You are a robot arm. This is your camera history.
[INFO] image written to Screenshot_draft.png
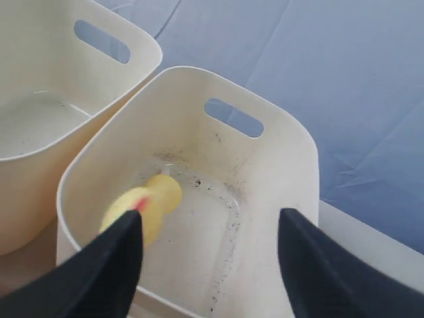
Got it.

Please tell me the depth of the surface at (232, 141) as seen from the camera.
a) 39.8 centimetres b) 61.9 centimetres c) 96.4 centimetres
a
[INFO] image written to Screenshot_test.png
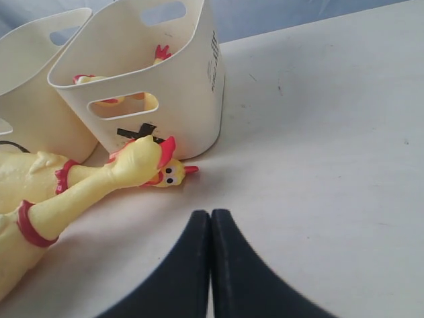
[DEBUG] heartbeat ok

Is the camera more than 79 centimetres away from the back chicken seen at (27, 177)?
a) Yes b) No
b
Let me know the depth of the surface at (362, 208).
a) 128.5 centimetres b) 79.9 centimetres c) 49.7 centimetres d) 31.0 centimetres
d
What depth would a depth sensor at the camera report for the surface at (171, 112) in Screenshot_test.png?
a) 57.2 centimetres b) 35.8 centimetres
b
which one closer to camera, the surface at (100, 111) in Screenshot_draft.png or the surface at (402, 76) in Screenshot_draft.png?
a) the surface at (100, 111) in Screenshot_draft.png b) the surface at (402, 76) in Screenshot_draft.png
a
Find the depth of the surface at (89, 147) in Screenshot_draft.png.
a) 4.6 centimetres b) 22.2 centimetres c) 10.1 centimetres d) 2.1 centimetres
b
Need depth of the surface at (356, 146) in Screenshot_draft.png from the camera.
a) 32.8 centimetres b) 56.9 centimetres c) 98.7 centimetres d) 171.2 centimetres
b
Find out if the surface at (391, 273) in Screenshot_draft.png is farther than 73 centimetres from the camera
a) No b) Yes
a
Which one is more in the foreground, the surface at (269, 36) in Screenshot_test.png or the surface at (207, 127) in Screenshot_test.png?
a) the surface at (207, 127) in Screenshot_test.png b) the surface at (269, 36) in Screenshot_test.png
a
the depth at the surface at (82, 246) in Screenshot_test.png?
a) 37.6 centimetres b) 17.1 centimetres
a
